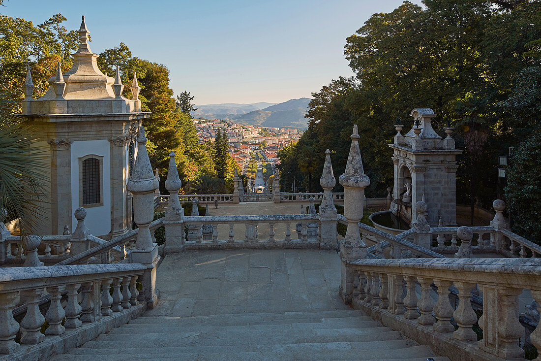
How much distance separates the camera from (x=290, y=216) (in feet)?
37.7

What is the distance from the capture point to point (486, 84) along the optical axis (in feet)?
80.7

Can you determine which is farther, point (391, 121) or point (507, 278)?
point (391, 121)

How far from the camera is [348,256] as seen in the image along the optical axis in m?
7.59

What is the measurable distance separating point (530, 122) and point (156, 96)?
3238 centimetres

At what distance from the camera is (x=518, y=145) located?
18.5 metres

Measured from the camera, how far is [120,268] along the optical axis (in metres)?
6.24

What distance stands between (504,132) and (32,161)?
81.6 feet

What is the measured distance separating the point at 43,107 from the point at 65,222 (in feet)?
18.5

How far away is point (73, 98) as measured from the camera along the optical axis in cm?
2077

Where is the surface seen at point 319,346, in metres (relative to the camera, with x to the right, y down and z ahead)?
(0.57, 1.94, 4.81)

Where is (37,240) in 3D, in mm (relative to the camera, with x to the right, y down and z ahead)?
(-4726, 1205, 8352)

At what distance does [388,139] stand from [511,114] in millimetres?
11450

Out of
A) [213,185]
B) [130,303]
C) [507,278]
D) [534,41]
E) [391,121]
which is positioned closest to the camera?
[507,278]

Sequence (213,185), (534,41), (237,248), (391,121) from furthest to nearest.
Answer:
1. (213,185)
2. (391,121)
3. (534,41)
4. (237,248)

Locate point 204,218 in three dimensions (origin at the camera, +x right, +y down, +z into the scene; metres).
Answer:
(-1.83, 1.05, 11.47)

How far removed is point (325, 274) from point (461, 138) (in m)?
19.8

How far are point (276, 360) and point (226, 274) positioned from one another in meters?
5.14

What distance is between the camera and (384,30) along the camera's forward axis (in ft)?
94.4

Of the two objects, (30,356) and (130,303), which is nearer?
(30,356)

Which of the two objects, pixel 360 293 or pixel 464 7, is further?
pixel 464 7

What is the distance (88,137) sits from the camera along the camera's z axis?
20812 mm

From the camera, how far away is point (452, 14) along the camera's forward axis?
25250 mm
